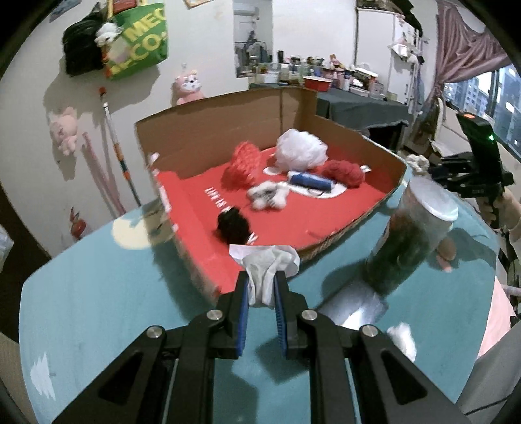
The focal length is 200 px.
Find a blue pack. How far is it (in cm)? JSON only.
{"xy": [311, 181], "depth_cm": 31.2}
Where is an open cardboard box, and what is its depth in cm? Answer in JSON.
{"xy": [208, 130], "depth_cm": 31.5}
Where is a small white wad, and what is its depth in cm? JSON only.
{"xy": [404, 336], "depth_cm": 13.9}
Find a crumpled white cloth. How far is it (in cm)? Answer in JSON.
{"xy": [267, 264], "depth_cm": 12.5}
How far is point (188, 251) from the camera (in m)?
0.169
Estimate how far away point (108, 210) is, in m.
1.052
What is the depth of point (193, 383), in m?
0.043
